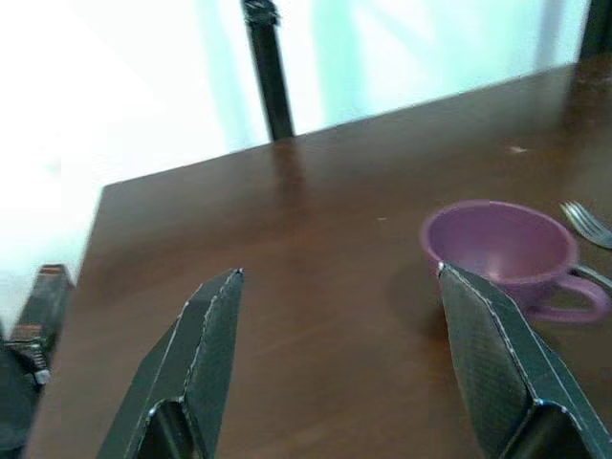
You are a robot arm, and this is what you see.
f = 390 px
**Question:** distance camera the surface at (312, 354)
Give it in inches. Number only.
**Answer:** 11.2

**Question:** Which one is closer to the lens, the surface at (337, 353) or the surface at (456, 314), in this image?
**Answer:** surface at (456, 314)

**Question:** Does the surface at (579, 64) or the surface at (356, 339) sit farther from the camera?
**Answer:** surface at (579, 64)

